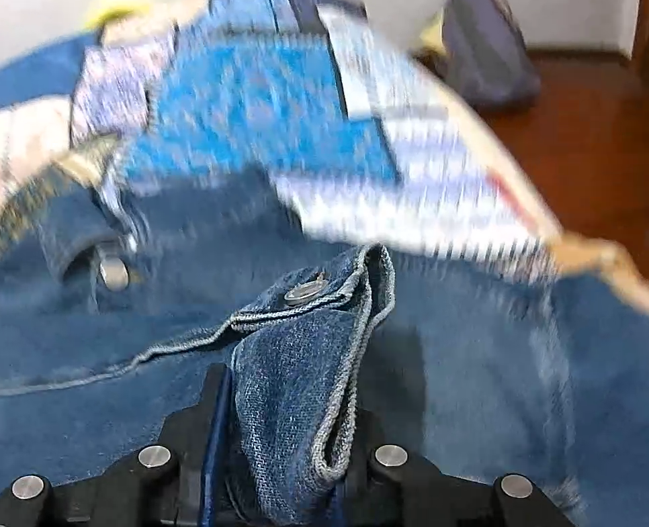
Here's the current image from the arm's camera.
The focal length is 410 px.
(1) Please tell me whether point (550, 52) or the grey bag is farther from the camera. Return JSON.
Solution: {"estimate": "point (550, 52)"}
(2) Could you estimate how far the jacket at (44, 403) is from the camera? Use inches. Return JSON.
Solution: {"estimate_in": 7.9}
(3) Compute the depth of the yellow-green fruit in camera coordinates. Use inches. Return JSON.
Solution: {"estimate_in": null}
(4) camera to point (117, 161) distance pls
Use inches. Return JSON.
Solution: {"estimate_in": 14.3}
